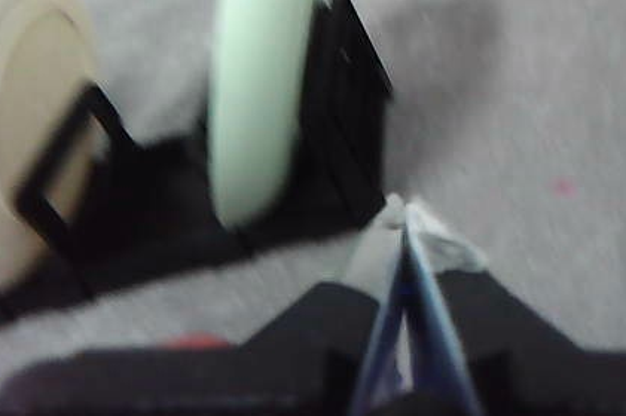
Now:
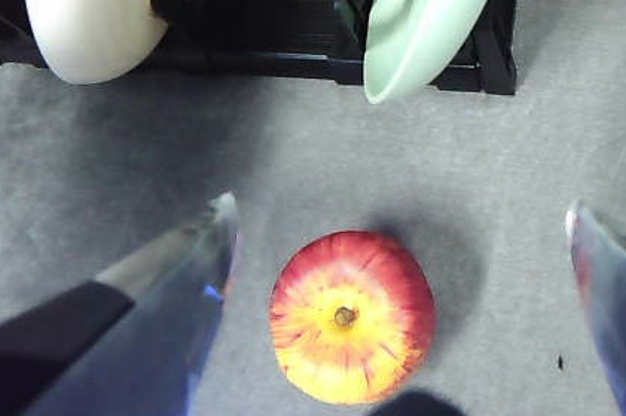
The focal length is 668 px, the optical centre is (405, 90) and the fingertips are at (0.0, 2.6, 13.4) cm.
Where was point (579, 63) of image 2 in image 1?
[444, 180]
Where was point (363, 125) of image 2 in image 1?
[239, 302]
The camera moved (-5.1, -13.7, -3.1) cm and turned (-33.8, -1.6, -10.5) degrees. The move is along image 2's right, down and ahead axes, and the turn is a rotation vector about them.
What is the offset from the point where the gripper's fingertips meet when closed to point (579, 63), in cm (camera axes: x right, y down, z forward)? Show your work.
In image 1: (444, 180)
Lens distortion: small
With the camera's turn undone = (444, 180) rotated by (33.8, 1.6, 10.5) degrees = (489, -227)
Disparity in y = -227 - 63 = -290 px
Pixels from centre = -227 - 90 = -317 px
Depth = (focal length * move down - pixels from centre * move ahead) / disparity = (668 * (-13.7) - (-317) * (-3.1)) / (-290) = (-9151.6 - 982.7) / (-290) = -10134.3 / (-290) = 34.9 cm
Right of the camera = (x - centre x) * depth / focal length = (579 - 405) * 34.9 / 668 = 9.1 cm
Down from the camera = (y - centre y) * depth / focal length = (63 - 90) * 34.9 / 668 = -1.4 cm
From the fingertips = (right, down, depth) - fingertips = (9.1, -1.4, 34.9) - (0.0, 2.6, 13.4) = (9.1, -4.0, 21.5) cm
Would the fingertips close on that exact spot? no
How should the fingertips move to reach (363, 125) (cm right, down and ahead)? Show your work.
In image 1: (239, 302)
Lens distortion: small
With the camera's turn undone = (239, 302) rotated by (33.8, 1.6, 10.5) degrees = (260, -135)
Disparity in y = -135 - 125 = -260 px
Pixels from centre = -135 - 90 = -225 px
Depth = (focal length * move down - pixels from centre * move ahead) / disparity = (668 * (-13.7) - (-225) * (-3.1)) / (-260) = (-9151.6 - 697.5) / (-260) = -9849.1 / (-260) = 37.9 cm
Right of the camera = (x - centre x) * depth / focal length = (363 - 405) * 37.9 / 668 = -2.4 cm
Down from the camera = (y - centre y) * depth / focal length = (125 - 90) * 37.9 / 668 = 2.0 cm
From the fingertips = (right, down, depth) - fingertips = (-2.4, 2.0, 37.9) - (0.0, 2.6, 13.4) = (-2.4, -0.6, 24.5) cm
Would the fingertips close on that exact spot? no
